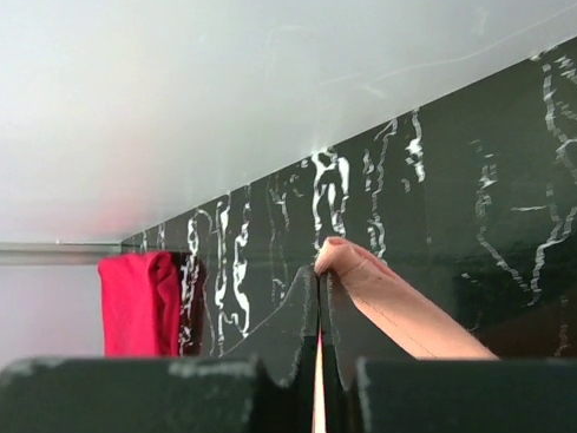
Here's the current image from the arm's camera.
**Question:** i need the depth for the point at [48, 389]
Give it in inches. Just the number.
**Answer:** 1.4

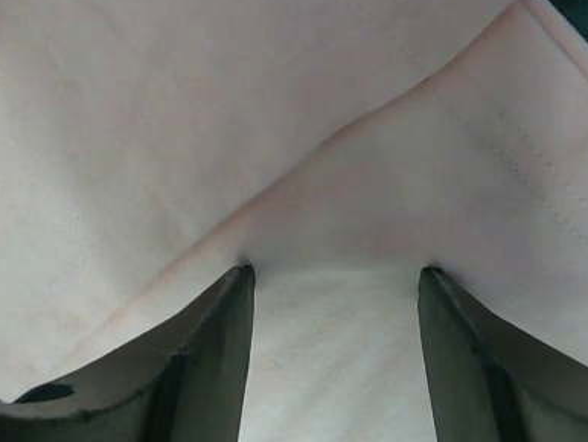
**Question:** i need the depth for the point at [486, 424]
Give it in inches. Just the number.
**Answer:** 3.2

